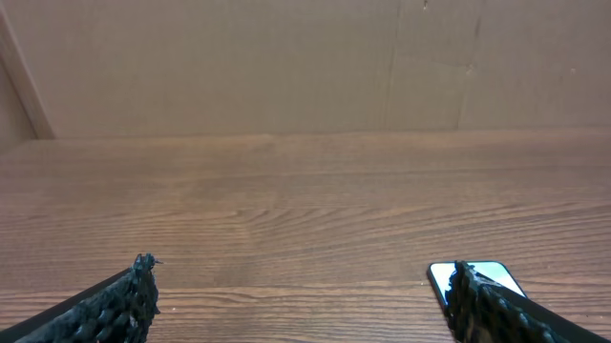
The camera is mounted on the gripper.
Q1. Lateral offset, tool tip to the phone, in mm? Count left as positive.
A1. -182

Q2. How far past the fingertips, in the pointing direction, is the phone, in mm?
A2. 160

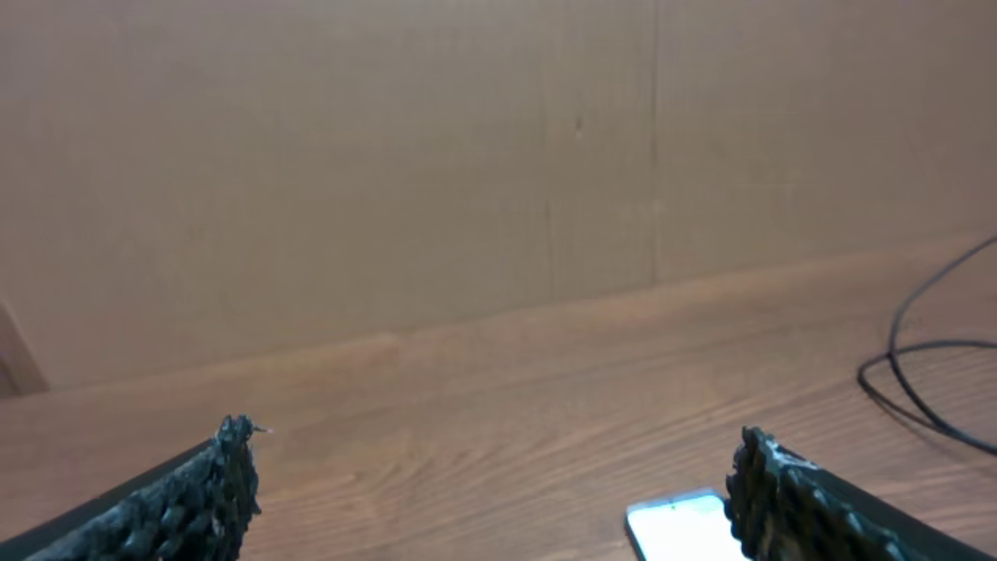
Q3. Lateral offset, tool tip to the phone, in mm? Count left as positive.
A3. -129

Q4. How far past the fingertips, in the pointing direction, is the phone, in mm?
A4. 181

